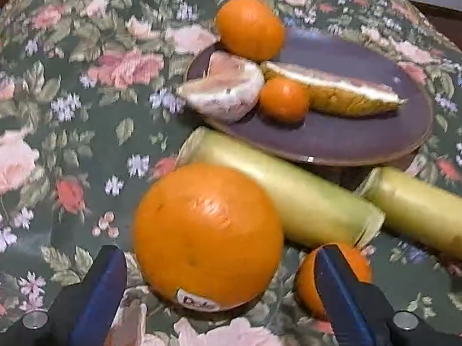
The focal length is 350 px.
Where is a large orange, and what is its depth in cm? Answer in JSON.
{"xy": [207, 233], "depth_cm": 13.0}
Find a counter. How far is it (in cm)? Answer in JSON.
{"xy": [40, 115], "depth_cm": 21.4}
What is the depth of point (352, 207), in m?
0.17
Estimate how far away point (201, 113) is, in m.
0.21
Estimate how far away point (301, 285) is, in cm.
15.8
